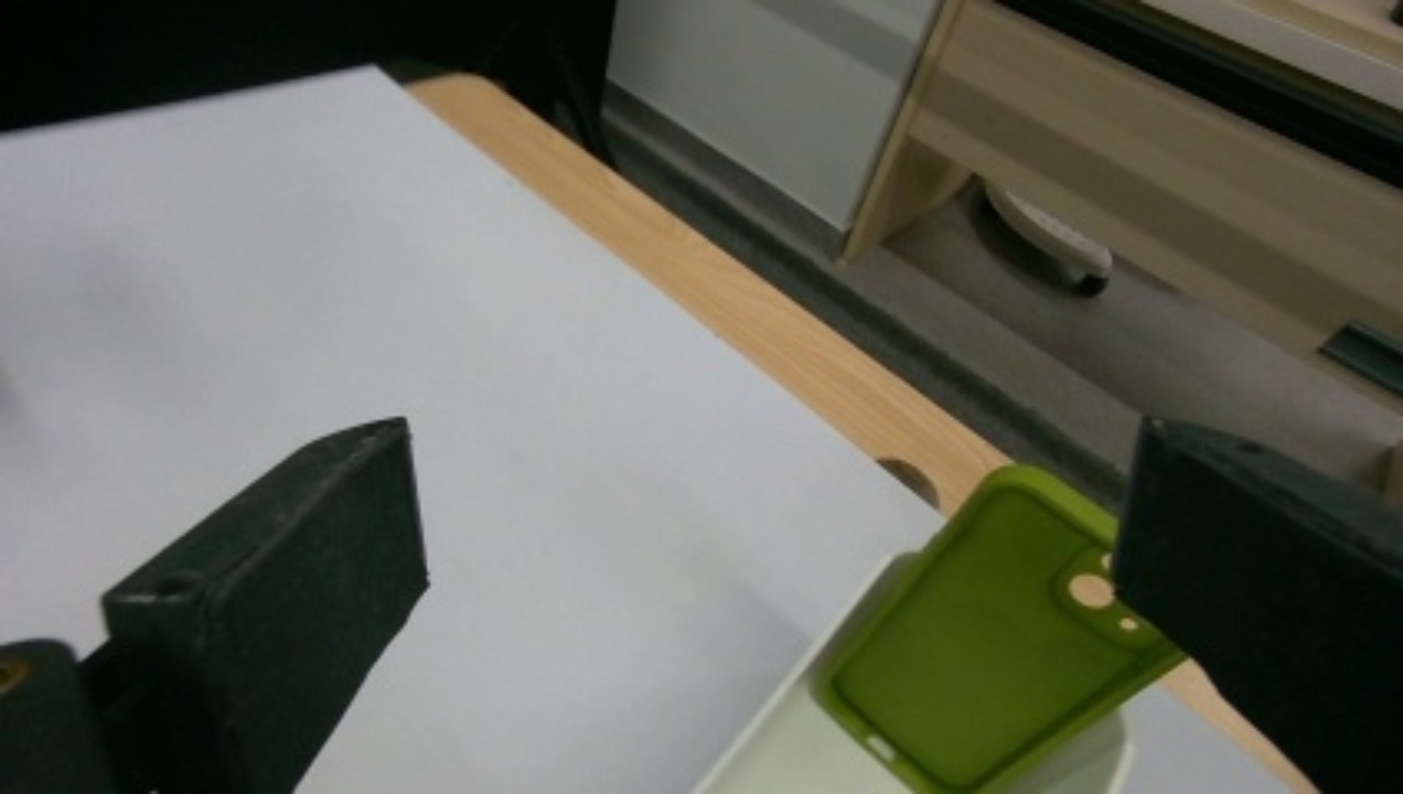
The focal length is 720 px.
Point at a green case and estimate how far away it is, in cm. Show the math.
Position in the image: (1000, 653)
Opposite edges: (915, 559), (1081, 725)
Size in the image = √((1081 - 915)² + (725 - 559)²) = 235 px
Real size ≈ 7.6 cm
Distance from the camera = focal length × real size / size in the image = 720 × 7.6 / 235 = 23.3 cm
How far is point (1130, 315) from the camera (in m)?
1.772
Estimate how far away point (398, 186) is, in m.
0.507
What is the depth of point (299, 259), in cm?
43.9
